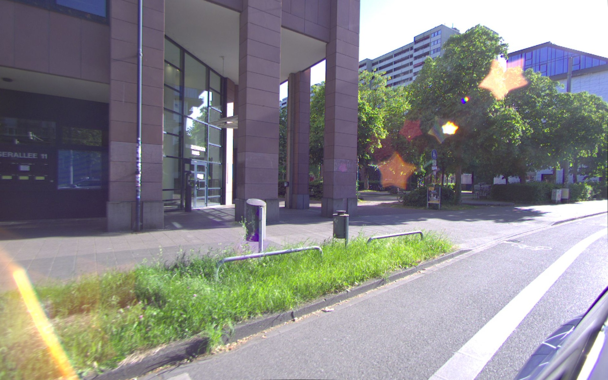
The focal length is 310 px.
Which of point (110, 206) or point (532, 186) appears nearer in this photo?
point (110, 206)

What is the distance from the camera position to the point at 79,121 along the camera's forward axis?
10058 mm

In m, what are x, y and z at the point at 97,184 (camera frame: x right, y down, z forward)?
(-6.71, -0.06, 10.42)

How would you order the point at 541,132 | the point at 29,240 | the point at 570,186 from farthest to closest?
1. the point at 570,186
2. the point at 541,132
3. the point at 29,240

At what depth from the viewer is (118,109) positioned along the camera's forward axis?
8079 mm

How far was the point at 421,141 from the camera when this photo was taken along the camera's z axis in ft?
68.5

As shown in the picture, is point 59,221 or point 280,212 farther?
point 280,212

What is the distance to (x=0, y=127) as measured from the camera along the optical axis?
36.7 ft

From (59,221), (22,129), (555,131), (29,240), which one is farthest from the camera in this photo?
(555,131)

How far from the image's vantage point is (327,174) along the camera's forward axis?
12.6m

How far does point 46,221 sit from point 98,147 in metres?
2.61

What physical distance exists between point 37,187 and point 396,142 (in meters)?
29.5

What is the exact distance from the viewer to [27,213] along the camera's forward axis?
9371 mm

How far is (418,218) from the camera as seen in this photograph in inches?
498

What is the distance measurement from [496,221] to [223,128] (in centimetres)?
1371

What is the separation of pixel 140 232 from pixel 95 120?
4.87 meters

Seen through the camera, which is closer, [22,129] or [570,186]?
[22,129]

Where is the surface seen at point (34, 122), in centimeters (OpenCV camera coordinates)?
(-881, -204, 1042)

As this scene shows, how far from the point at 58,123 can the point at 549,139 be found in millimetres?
29304

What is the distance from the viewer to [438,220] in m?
12.4

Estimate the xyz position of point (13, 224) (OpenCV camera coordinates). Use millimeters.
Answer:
(-7798, 989, 8548)

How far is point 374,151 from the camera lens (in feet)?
111

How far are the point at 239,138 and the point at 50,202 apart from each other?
6.09 meters
